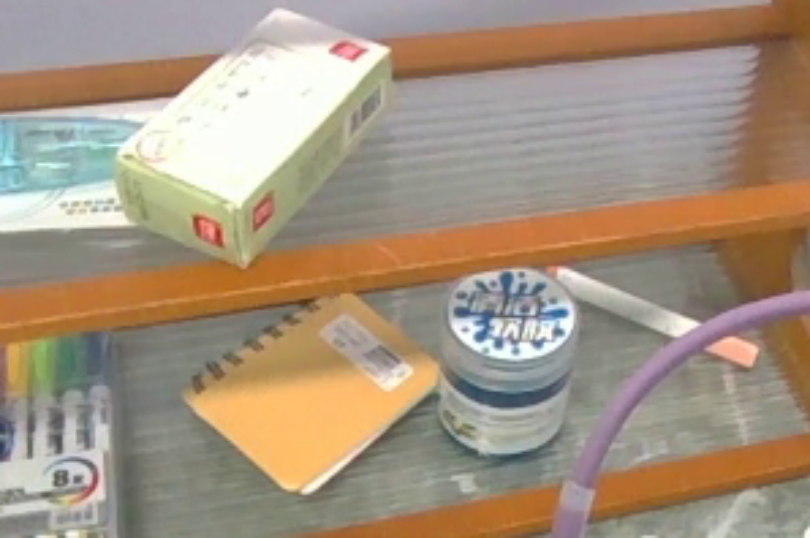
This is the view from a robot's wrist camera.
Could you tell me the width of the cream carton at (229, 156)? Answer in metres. 0.062 m
